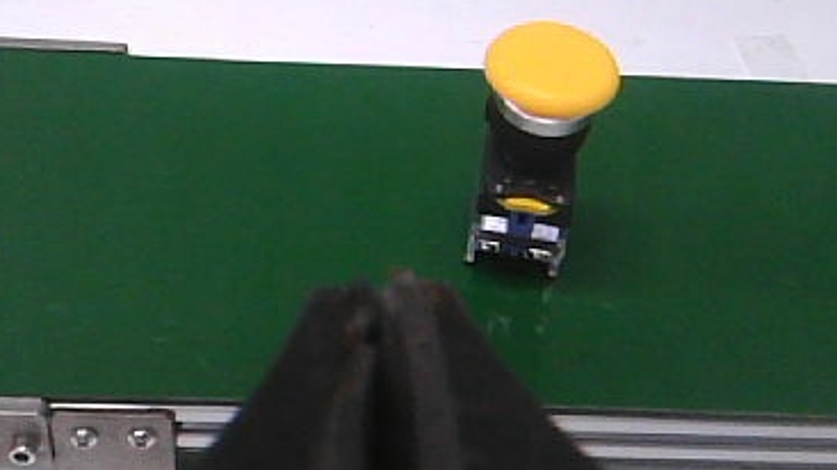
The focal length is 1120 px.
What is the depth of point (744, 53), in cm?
55.8
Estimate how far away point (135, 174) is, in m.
0.373
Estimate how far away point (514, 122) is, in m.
0.319
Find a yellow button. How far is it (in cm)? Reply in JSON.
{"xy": [555, 71], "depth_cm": 31.7}
